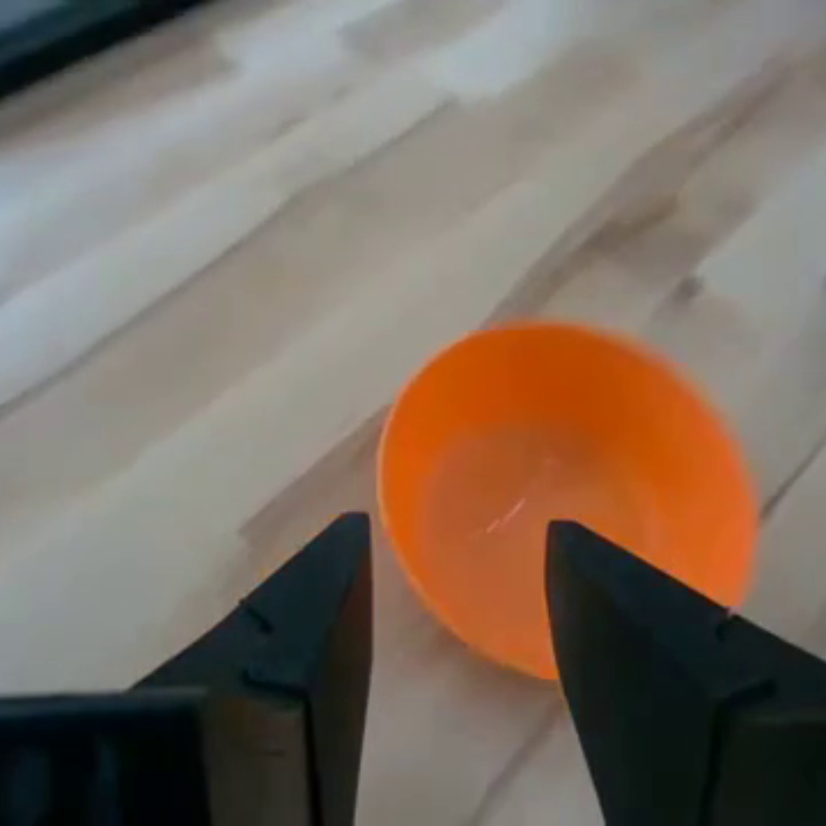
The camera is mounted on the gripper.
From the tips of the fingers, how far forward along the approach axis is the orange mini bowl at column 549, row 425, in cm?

Still 17.0 cm.

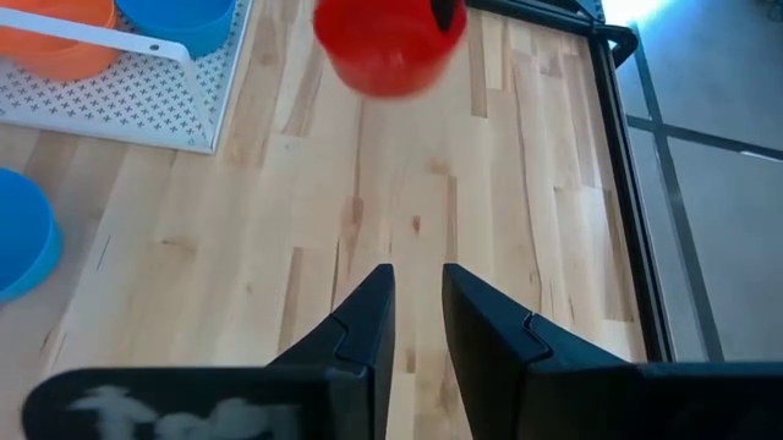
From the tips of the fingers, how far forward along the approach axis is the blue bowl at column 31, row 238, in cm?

Still 21.1 cm.

